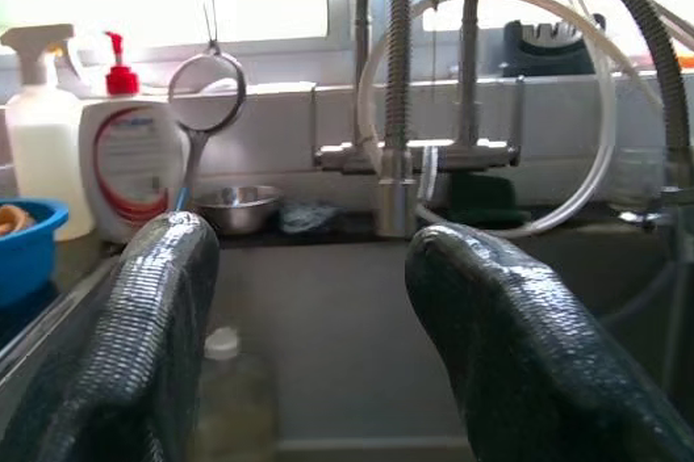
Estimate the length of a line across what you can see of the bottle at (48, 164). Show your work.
Actual size ≈ 20.0 cm
Opposite edges: (34, 27), (56, 240)
Apparent size = √((56 − 34)² + (240 − 27)²) = 214 px
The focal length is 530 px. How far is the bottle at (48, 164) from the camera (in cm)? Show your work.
Distance = focal length × actual size / apparent size = 530 × 20.0 / 214 = 49.5 cm
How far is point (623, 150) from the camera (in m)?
0.497
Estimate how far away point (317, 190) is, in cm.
52.3
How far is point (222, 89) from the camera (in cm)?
51.3
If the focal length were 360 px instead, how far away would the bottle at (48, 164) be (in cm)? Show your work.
Distance = focal length × actual size / apparent size = 360 × 20.0 / 214 = 33.6 cm
